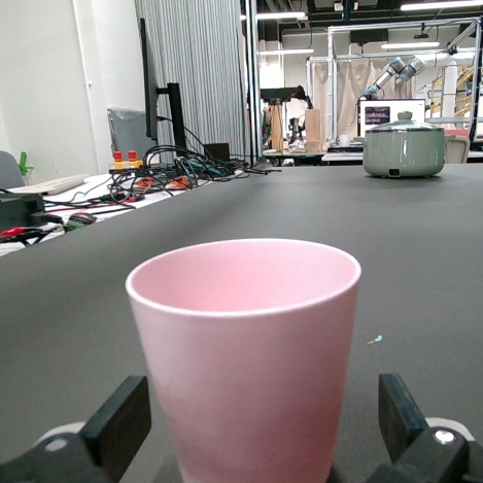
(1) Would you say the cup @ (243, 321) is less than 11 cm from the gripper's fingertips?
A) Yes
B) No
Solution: A)
